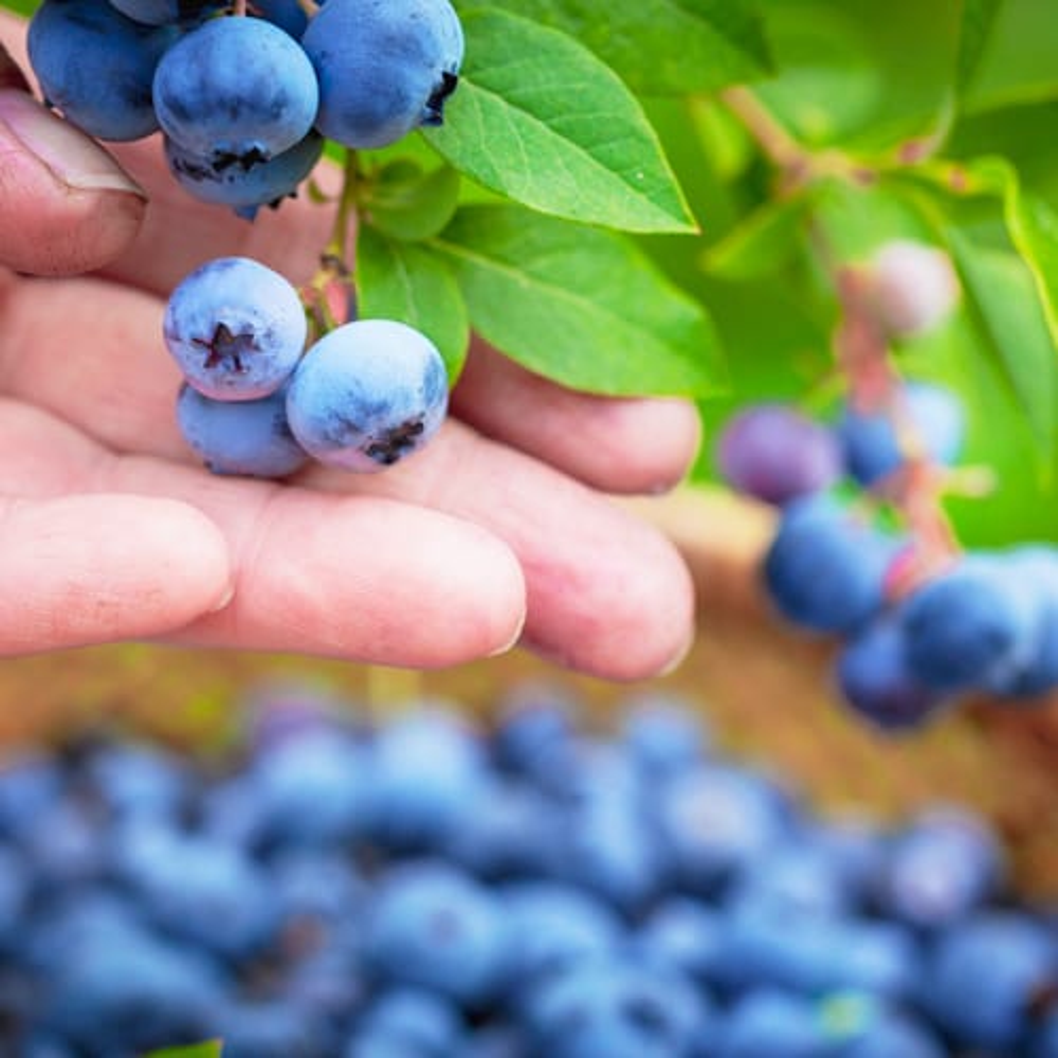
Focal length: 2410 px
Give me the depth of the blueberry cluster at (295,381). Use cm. 24.7 centimetres
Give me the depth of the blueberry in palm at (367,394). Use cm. 24.2 centimetres
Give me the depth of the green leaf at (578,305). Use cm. 27.0 centimetres
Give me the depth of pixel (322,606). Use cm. 26.1 centimetres
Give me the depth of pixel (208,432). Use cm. 25.9 centimetres
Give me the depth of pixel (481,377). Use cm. 29.2 centimetres
